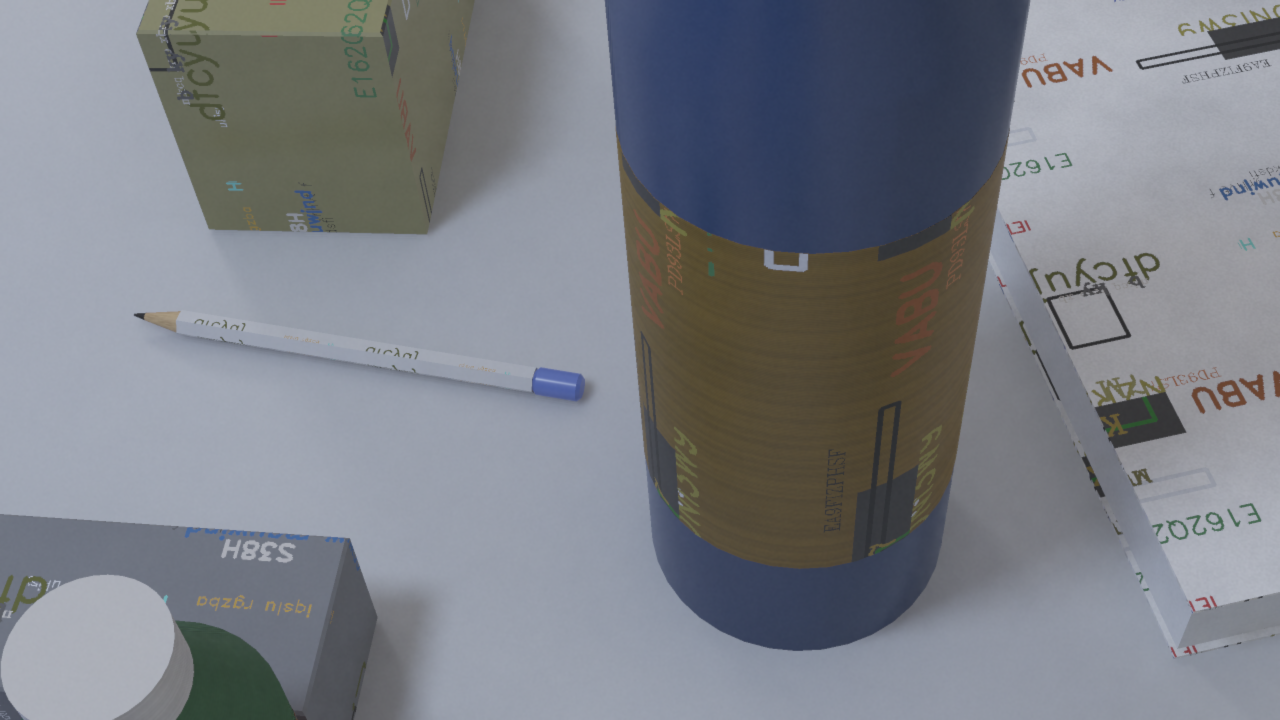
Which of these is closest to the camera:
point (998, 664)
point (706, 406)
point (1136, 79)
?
point (706, 406)

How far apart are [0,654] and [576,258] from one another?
199 mm

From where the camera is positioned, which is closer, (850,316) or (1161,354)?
(850,316)

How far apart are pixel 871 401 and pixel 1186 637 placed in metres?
0.13

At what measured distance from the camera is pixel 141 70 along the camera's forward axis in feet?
1.88

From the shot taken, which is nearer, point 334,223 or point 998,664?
point 998,664

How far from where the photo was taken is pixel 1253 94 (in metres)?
0.51

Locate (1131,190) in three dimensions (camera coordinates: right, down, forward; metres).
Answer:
(0.139, -0.048, 0.485)

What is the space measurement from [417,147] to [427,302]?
0.149ft

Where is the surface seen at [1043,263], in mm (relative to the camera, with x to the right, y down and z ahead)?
(110, -26, 470)

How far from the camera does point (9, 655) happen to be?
298mm

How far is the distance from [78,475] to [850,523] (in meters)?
0.22

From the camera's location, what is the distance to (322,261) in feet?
1.69

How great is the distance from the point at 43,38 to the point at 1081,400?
1.200 feet

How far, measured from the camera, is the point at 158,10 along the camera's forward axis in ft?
1.53

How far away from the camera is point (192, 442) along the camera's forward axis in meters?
0.48

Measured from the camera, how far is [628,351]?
48.9cm

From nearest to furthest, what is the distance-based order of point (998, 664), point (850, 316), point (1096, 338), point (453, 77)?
point (850, 316), point (998, 664), point (1096, 338), point (453, 77)

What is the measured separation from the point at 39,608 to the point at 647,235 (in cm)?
13.0

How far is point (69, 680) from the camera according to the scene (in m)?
0.29

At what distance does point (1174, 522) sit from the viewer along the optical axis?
1.370ft

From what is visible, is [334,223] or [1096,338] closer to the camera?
[1096,338]

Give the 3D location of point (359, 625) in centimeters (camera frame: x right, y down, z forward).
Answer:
(-6.9, 6.5, 42.2)
